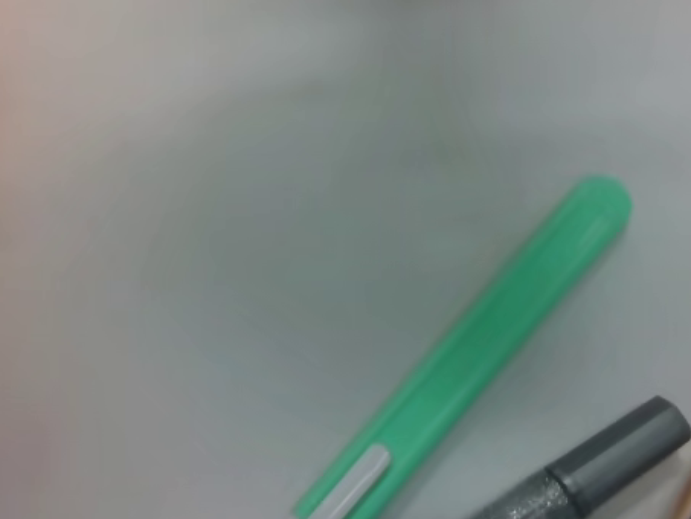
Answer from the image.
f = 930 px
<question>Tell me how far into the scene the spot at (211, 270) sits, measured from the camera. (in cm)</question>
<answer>That's 24.9 cm.</answer>
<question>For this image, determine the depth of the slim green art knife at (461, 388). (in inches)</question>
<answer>Maybe 8.9 in.</answer>
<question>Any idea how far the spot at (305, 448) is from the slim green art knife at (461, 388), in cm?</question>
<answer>Just about 4.2 cm.</answer>
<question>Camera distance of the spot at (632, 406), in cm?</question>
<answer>23.4 cm, roughly.</answer>
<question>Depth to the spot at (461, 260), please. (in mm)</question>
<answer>About 248 mm.</answer>
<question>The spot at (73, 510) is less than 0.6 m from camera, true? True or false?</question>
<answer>True.</answer>
